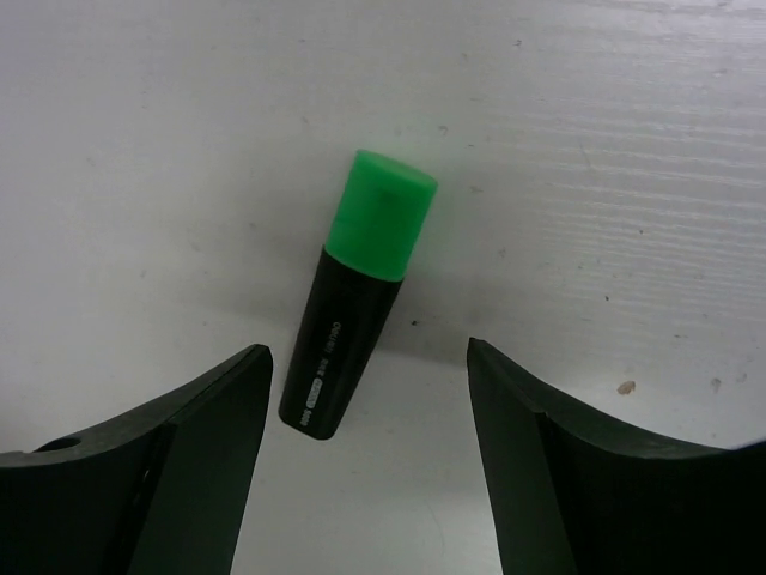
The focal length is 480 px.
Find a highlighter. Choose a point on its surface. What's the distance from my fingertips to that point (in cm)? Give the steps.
Where the fingertips would meet: pixel (368, 352), depth ≈ 14.9 cm
Highlighter: pixel (387, 198), depth ≈ 13.6 cm
Forward = object depth − fingertip depth = 13.6 − 14.9 = -1.3 cm
Right of the fingertips ≈ 0.6 cm
Down from the fingertips ≈ -4.6 cm
Straight-line distance = √(forward² + right² + down²) = √((-1.3)² + 0.6² + (-4.6)²) = 4.8 cm
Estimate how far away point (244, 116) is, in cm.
15.5
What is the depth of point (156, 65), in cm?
15.7
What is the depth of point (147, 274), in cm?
18.8
